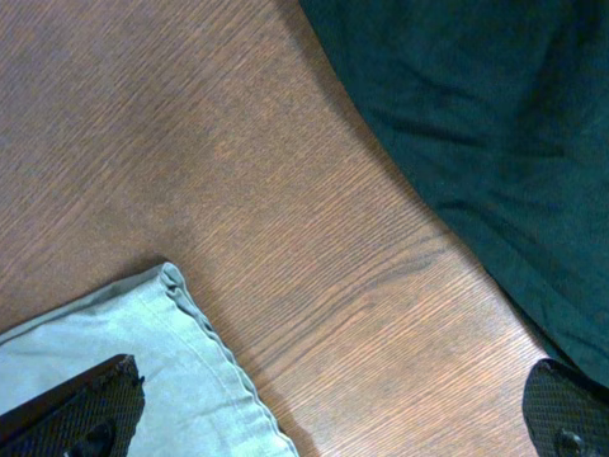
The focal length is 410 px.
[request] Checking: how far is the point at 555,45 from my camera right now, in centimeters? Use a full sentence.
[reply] The point at 555,45 appears at a camera distance of 22.0 centimeters.
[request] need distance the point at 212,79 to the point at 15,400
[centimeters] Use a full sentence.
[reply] The vector from the point at 212,79 to the point at 15,400 has a length of 29.8 centimeters.
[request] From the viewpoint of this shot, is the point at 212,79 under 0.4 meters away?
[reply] Yes.
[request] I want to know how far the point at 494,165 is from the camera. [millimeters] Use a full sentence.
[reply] Seen from the camera, the point at 494,165 lies at a depth of 238 millimeters.
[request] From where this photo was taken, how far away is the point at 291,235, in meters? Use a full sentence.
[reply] In this image, the depth of the point at 291,235 is roughly 0.273 meters.
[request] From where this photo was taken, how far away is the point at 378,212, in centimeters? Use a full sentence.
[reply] From the viewpoint of this photo, the point at 378,212 is 25.8 centimeters away.
